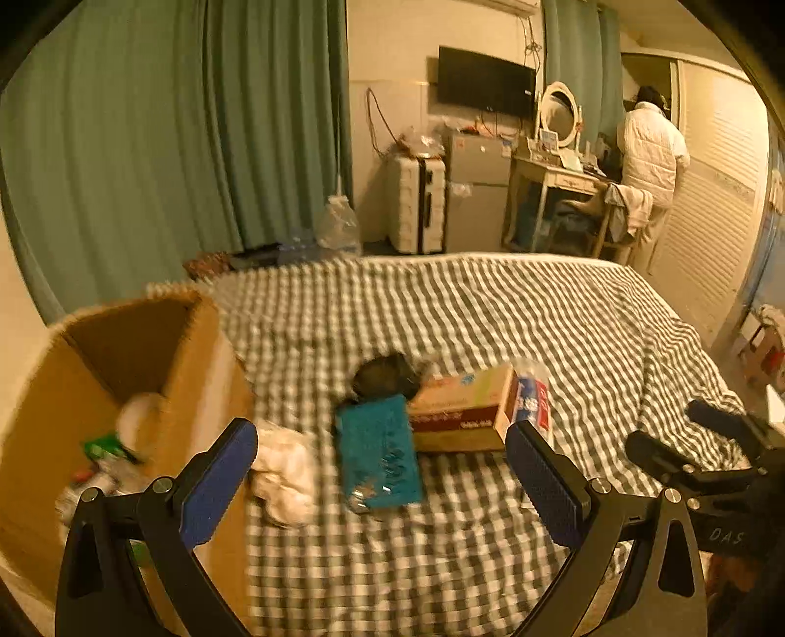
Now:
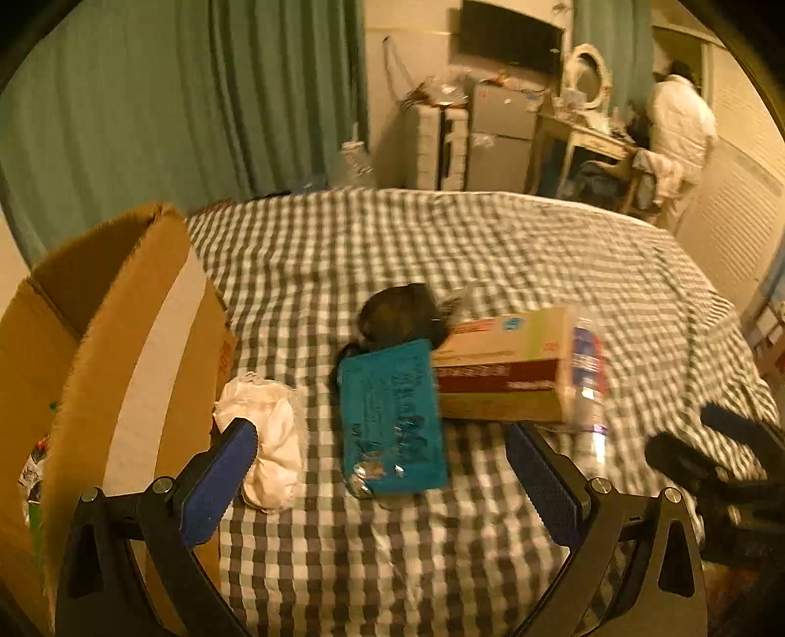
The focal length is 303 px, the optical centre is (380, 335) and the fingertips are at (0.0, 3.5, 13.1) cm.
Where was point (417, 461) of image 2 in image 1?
[400, 483]
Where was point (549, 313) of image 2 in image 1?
[495, 371]
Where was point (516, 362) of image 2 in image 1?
[469, 409]
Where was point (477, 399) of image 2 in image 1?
[442, 436]
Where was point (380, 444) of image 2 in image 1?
[371, 472]
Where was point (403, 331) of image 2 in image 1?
[385, 389]
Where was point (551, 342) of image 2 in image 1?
[494, 393]
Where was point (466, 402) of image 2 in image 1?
[434, 439]
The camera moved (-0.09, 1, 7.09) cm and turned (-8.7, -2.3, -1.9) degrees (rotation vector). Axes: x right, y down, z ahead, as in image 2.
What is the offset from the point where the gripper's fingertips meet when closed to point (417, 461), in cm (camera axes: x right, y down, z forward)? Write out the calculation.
Same point in image 1: (400, 483)
Lens distortion: too large to triangulate
Depth by eye ≈ 16.8 cm
Right of the camera ≈ 2.2 cm
Down from the camera ≈ 7.5 cm
From the fingertips = (right, down, depth) − fingertips = (2.2, 7.5, 16.8) − (0.0, 3.5, 13.1) = (2.2, 4.0, 3.7) cm
Between the fingers? no
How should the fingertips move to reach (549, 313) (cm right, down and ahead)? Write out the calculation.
Same point in image 1: (495, 371)
Lens distortion: too large to triangulate
Depth by eye ≈ 17.4 cm
Right of the camera ≈ 10.9 cm
Down from the camera ≈ -1.4 cm
From the fingertips = (right, down, depth) − fingertips = (10.9, -1.4, 17.4) − (0.0, 3.5, 13.1) = (10.9, -4.9, 4.3) cm
Between the fingers? no
